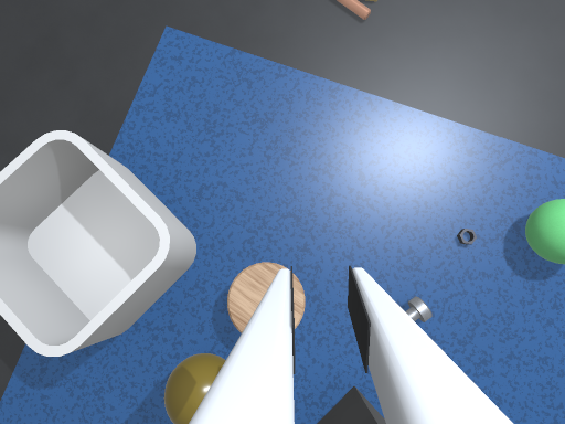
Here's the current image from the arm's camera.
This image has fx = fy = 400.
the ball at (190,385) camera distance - 21 centimetres
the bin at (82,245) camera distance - 26 centimetres
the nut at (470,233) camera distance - 26 centimetres
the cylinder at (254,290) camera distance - 23 centimetres
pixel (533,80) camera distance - 28 centimetres
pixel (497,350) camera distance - 25 centimetres
